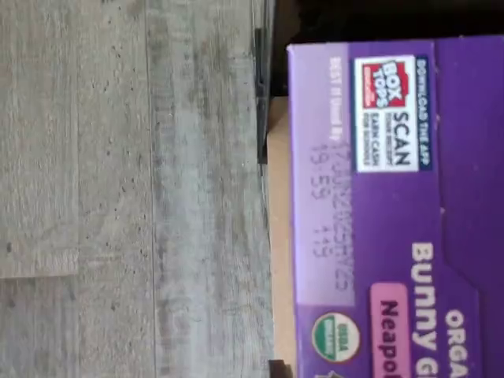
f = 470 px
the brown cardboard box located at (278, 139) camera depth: 12.1 inches
